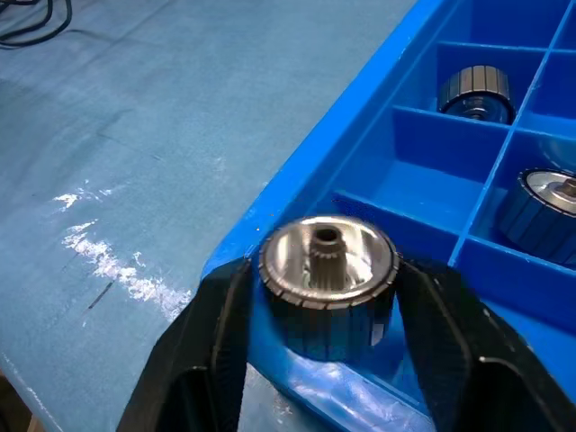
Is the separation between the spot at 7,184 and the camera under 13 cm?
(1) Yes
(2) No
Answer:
2
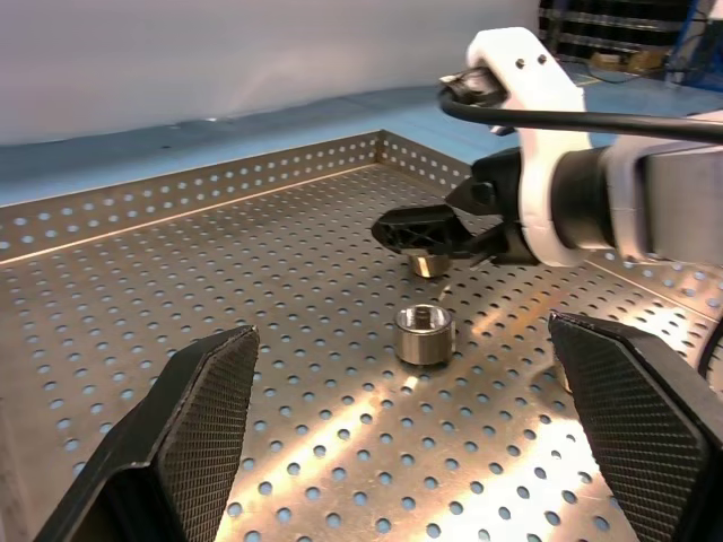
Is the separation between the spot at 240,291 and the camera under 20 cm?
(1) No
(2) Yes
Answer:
1
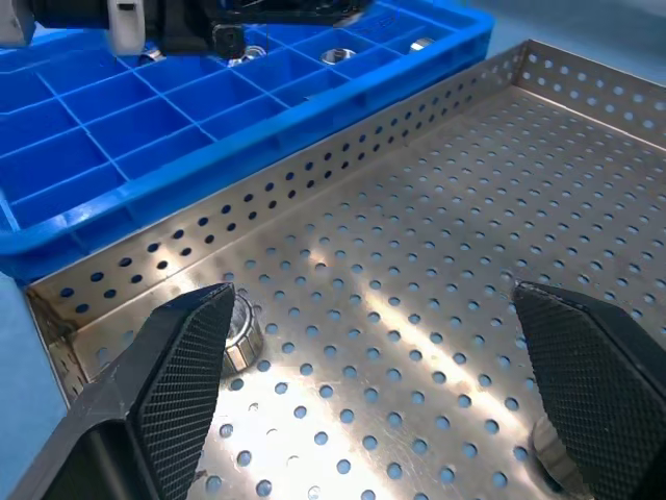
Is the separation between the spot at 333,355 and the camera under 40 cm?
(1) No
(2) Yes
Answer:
2
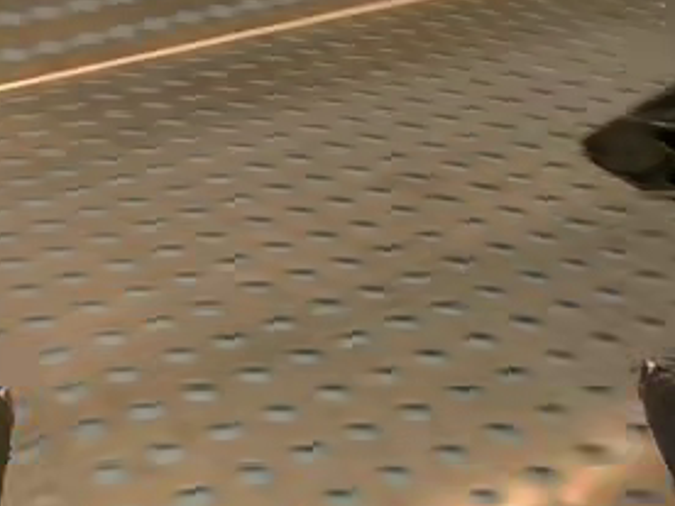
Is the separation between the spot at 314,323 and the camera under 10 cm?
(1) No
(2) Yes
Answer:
1
